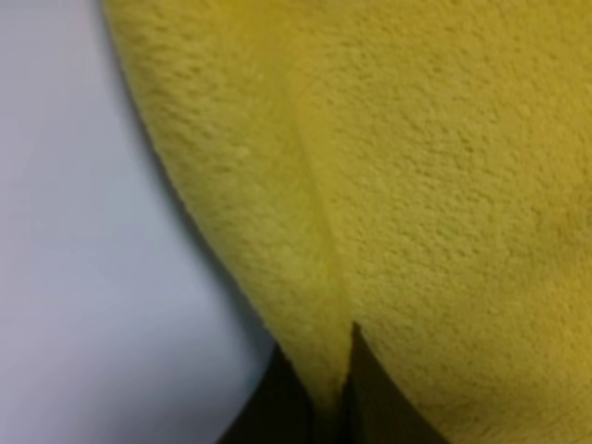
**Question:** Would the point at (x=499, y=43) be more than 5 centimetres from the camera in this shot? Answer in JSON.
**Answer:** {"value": true}

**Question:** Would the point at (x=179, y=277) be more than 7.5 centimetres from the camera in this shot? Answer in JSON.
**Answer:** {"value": true}

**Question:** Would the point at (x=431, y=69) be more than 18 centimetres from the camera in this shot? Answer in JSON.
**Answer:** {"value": false}

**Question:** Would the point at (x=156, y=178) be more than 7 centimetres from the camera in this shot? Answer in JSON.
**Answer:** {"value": true}

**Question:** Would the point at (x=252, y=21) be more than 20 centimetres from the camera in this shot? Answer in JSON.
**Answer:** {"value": false}

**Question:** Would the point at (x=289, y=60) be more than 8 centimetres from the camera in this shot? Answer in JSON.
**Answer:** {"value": true}

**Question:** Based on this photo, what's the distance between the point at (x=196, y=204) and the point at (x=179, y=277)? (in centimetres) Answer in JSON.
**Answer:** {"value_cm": 1.8}

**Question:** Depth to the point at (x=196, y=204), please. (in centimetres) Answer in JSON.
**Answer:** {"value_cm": 10.2}

